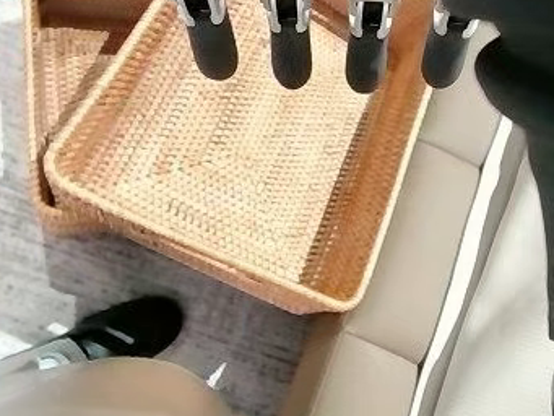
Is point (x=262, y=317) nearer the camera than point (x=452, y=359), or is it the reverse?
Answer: point (x=452, y=359)
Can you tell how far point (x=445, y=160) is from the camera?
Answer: approx. 20.7 inches
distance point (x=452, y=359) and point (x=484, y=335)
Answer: approx. 1.5 inches
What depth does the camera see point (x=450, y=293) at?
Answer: approx. 18.7 inches
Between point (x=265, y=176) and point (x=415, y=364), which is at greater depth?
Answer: point (x=265, y=176)
